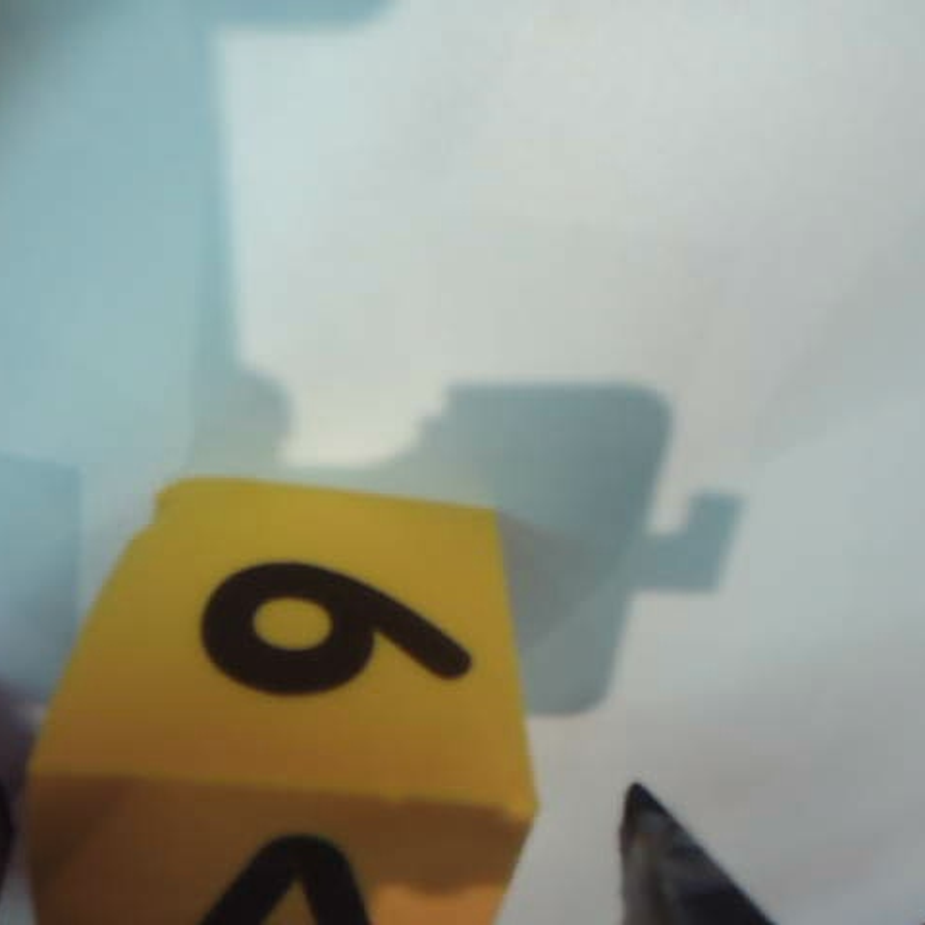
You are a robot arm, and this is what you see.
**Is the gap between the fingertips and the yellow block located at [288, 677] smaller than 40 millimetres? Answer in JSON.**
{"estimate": true}

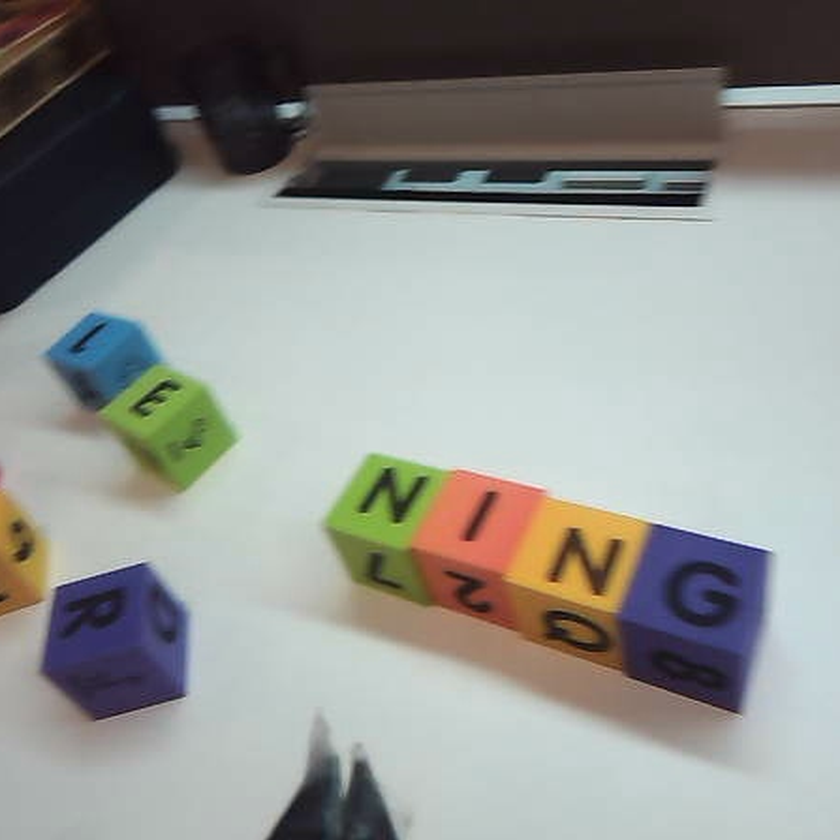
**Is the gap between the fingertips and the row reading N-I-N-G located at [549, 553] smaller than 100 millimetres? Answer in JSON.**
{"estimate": false}

